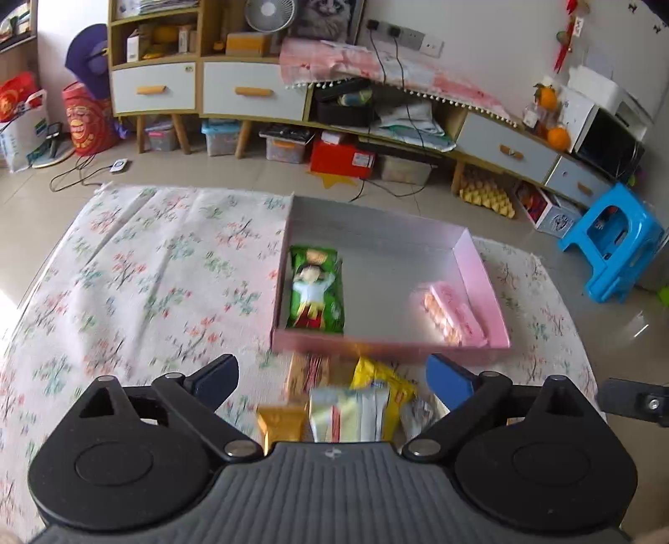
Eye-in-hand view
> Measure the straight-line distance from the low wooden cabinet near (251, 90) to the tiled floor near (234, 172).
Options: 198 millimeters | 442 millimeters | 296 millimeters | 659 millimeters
296 millimeters
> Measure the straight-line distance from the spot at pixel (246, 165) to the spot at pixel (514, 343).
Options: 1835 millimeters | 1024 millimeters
1024 millimeters
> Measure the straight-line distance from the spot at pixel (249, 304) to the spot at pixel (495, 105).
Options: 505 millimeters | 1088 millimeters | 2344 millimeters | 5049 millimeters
1088 millimeters
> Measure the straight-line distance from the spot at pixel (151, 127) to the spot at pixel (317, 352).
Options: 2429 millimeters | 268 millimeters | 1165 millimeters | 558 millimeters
1165 millimeters
